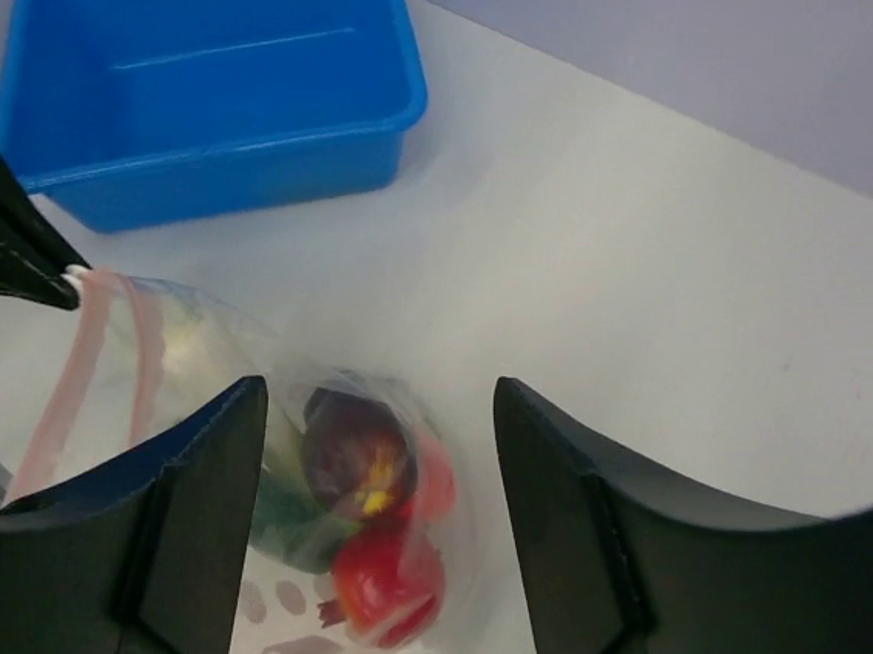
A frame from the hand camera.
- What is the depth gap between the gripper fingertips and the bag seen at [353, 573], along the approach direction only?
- The bag seen at [353, 573] is 0.034 meters ahead.
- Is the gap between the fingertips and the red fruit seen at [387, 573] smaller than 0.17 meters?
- no
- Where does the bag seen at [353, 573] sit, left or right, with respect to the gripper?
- Easy: left.
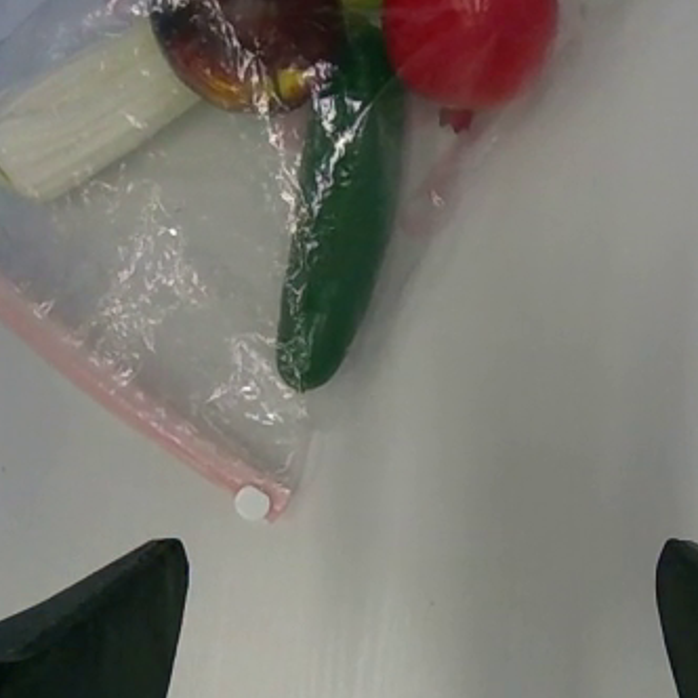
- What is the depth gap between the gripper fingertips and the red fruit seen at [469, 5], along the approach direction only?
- The red fruit seen at [469, 5] is 0.255 meters ahead.
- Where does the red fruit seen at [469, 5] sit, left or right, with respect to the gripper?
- Easy: right.
